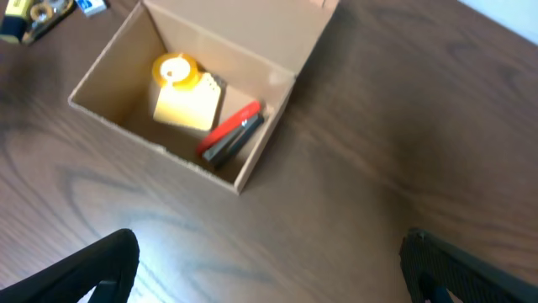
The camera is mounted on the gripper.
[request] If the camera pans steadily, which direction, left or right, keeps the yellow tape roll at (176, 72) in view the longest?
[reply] left
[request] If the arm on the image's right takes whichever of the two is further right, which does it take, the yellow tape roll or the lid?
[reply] the lid
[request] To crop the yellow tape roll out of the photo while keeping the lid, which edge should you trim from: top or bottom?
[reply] bottom
